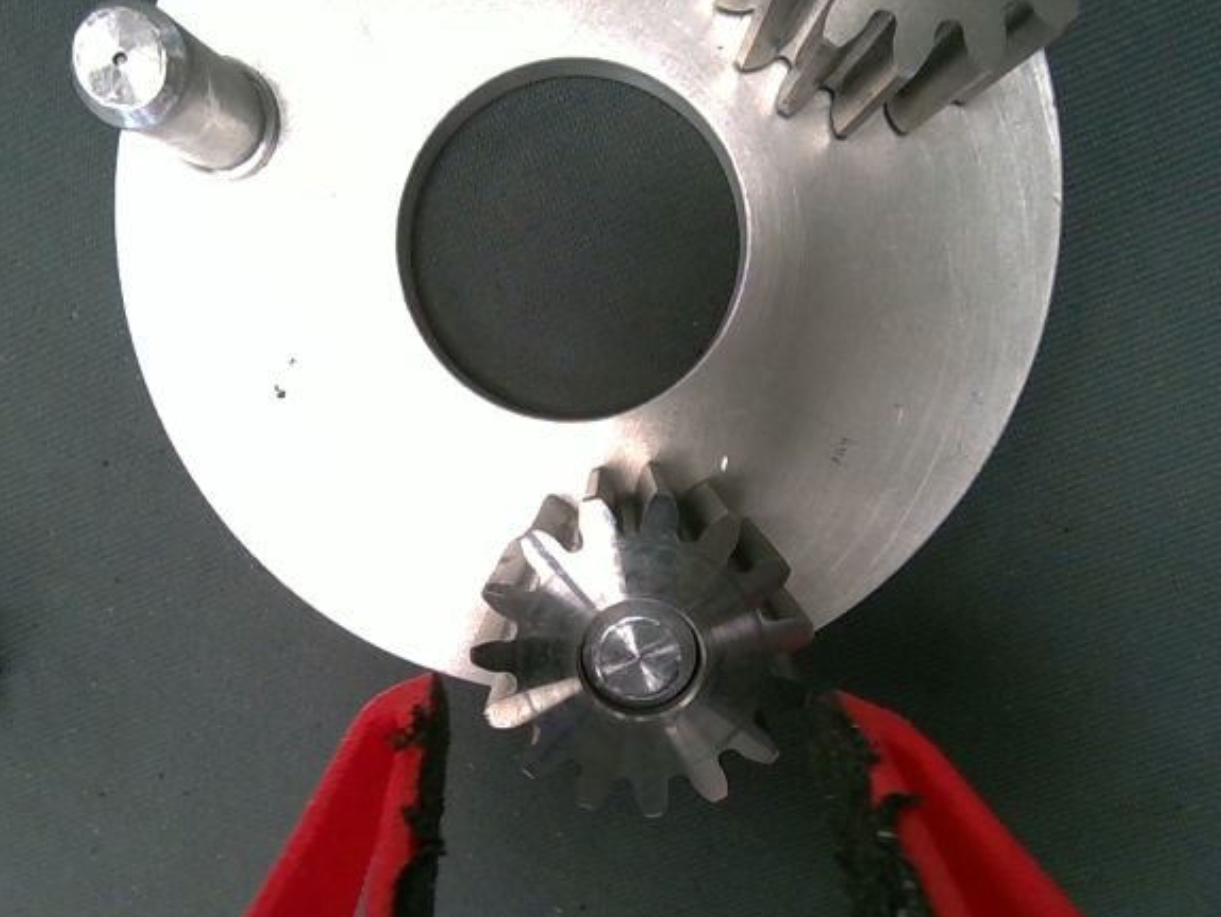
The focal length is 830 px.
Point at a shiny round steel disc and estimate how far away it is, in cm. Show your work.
Pixel: (849, 398)
Endpoints: (135, 338), (1039, 338)
Size in pixels = 1039 - 135 = 904 px
True size ≈ 13.6 cm
Distance from the camera = focal length × true size / size in pixels = 830 × 13.6 / 904 = 12.5 cm
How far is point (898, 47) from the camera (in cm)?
9.8
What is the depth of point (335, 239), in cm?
12.3
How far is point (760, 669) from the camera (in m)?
0.100
